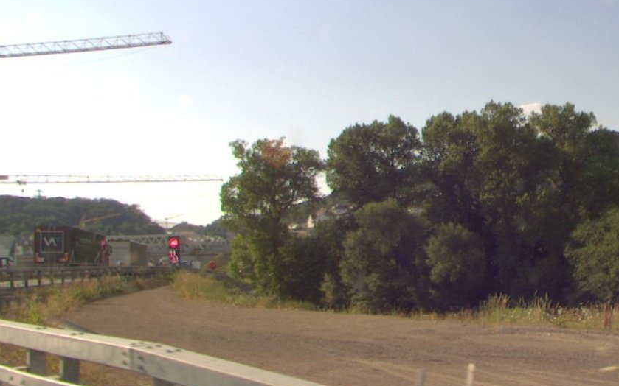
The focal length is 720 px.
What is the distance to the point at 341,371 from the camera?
43.7 feet

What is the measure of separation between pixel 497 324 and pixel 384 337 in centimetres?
540

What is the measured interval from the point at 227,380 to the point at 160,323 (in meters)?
10.8

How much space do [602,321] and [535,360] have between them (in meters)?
8.56

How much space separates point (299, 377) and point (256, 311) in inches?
563

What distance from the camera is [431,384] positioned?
11823 mm

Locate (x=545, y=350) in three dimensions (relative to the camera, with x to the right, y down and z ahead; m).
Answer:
(5.31, 3.40, 15.57)

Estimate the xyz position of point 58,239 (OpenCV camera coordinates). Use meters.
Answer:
(-19.29, 3.73, 62.49)

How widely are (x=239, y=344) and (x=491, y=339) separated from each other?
6233mm

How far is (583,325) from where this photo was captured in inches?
865

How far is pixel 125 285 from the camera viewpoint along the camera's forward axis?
45.1 meters

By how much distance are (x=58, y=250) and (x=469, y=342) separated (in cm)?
5093

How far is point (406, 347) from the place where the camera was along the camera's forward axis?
16.3 m

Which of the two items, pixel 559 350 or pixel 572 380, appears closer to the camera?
pixel 572 380

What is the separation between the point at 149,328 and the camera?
71.1 ft

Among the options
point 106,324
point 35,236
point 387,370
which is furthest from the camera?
point 35,236

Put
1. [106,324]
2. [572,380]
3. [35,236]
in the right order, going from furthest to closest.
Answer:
[35,236] → [106,324] → [572,380]

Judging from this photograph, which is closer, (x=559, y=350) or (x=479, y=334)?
(x=559, y=350)

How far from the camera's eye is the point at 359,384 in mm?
11956

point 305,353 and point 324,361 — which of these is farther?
point 305,353

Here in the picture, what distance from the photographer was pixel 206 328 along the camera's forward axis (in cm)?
2120

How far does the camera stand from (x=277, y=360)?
14.9m

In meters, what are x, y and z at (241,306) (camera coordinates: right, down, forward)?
(-2.55, 4.31, 29.28)
